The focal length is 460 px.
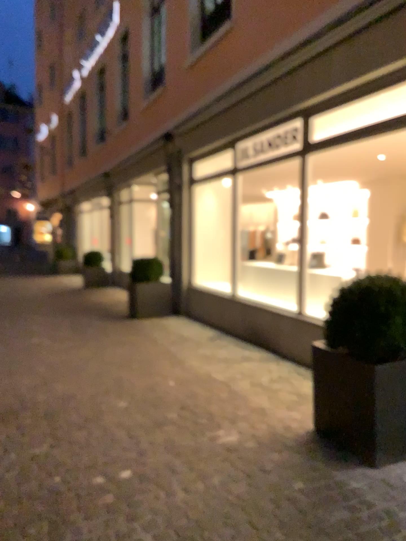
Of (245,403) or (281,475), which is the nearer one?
(281,475)

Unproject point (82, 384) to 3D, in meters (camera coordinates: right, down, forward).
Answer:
(-1.08, 1.09, 4.17)

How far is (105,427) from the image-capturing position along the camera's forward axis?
3.24 m

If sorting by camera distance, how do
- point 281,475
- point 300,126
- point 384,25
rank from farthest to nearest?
point 300,126 > point 384,25 > point 281,475

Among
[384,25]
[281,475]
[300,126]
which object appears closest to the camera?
[281,475]

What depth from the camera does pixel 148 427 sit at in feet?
10.5

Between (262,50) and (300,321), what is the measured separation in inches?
113

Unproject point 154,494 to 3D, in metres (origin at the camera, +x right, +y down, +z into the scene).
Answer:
(-0.24, 1.17, 2.35)

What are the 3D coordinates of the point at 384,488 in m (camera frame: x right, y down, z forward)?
(0.93, 1.14, 2.35)

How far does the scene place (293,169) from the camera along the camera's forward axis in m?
4.78

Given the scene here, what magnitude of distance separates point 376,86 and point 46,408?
3.64 metres

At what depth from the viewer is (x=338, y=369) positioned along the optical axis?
2.78m

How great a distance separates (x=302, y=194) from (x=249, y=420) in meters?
2.39

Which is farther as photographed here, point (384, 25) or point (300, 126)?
point (300, 126)

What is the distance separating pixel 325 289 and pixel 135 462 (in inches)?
110

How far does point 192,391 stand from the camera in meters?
3.90

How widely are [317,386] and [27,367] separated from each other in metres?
3.20

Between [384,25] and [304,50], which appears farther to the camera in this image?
[304,50]

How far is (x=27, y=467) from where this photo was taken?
2.71 metres

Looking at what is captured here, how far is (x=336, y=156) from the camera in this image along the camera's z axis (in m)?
4.38

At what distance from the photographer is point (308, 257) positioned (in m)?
4.75

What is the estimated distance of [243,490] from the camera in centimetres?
235

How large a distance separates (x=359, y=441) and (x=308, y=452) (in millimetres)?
300
